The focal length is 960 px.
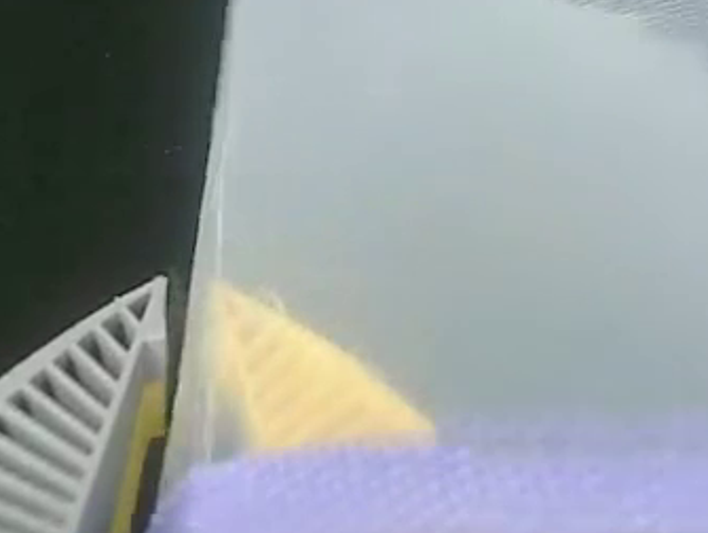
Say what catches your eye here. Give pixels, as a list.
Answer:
- pouch mesh (575, 216)

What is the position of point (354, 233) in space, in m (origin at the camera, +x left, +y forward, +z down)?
(0.000, 0.196, -0.007)

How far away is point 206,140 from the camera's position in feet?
0.743

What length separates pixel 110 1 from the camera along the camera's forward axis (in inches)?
9.55

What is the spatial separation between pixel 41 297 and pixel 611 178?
125 millimetres

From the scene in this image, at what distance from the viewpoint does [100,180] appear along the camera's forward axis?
0.723 feet

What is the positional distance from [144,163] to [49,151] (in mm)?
23

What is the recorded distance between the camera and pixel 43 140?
0.731 ft

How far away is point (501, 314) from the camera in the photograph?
19.2cm

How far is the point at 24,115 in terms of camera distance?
0.740ft

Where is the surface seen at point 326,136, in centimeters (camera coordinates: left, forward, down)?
(0.6, 20.4, -2.8)

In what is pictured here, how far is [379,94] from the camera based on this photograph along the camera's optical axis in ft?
0.691

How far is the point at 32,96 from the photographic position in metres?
0.228
